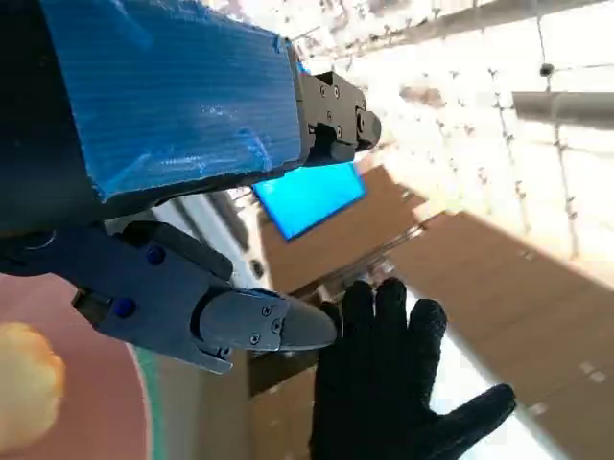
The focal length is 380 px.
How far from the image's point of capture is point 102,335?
0.963 ft

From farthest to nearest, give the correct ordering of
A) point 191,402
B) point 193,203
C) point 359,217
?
point 359,217 > point 191,402 > point 193,203

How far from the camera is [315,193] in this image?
1286 mm

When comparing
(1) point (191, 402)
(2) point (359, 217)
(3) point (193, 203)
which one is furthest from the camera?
(2) point (359, 217)

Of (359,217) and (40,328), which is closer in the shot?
(40,328)

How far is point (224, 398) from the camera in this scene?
225.2cm

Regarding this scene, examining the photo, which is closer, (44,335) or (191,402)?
(44,335)

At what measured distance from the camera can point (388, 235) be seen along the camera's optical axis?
3.250 m

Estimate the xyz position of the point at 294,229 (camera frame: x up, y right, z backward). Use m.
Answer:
(0.010, -0.040, -1.303)

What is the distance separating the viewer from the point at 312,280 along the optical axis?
3145 mm

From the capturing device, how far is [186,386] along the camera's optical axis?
1.944 meters

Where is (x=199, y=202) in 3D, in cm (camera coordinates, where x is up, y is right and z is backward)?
(8.3, -29.9, -105.5)

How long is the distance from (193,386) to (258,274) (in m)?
1.126

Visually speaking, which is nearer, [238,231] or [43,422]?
[43,422]

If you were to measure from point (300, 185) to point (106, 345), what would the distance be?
1.014 meters

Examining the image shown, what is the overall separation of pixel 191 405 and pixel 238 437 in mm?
447

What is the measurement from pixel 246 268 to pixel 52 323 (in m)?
0.866

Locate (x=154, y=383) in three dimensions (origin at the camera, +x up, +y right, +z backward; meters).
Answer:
(-0.189, -0.188, -0.467)

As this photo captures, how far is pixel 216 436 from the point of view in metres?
1.949

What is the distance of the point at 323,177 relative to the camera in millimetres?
1277

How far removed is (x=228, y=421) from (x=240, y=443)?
0.140 m

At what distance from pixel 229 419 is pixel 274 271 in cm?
129.3

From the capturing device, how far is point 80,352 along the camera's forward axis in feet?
0.946
